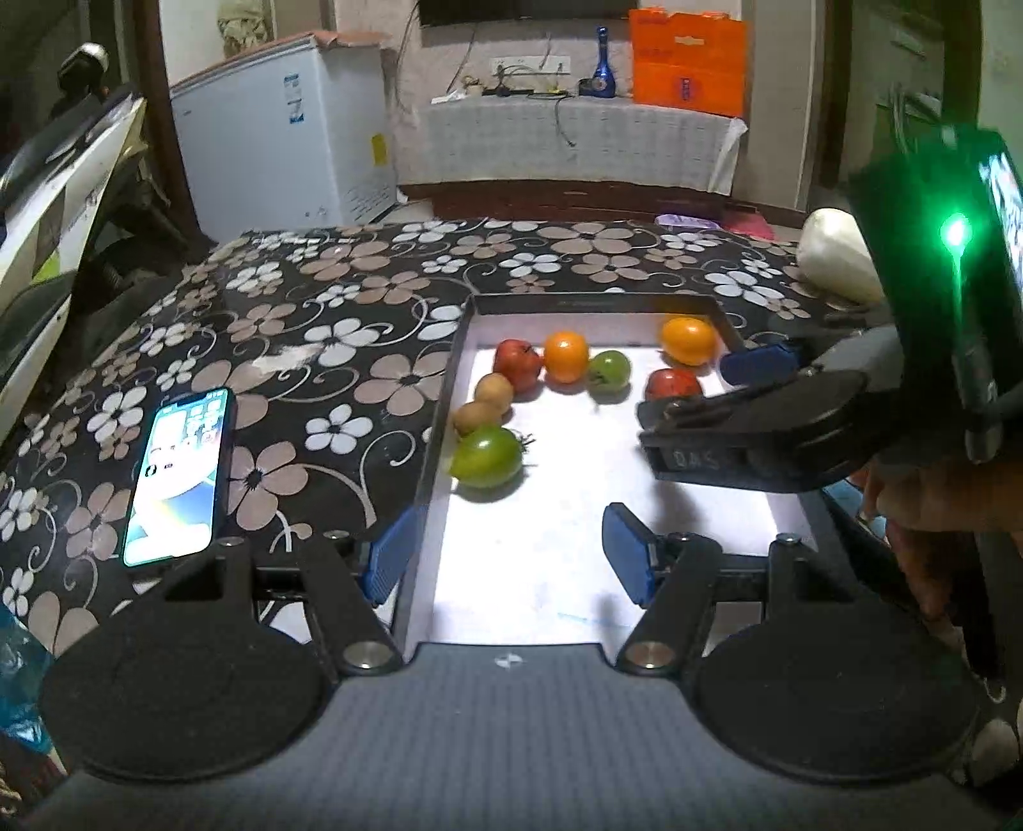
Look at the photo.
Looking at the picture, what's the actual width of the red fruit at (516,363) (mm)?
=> The red fruit at (516,363): about 33mm.
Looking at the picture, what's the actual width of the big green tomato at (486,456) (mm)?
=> The big green tomato at (486,456): about 34mm.
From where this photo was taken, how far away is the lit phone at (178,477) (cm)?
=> Estimated at 24.3cm.
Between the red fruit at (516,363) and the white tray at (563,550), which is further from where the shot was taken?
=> That would be the red fruit.
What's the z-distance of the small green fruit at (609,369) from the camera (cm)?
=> 28.3cm.
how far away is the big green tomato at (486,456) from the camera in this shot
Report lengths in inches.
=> I'd estimate 9.1in.
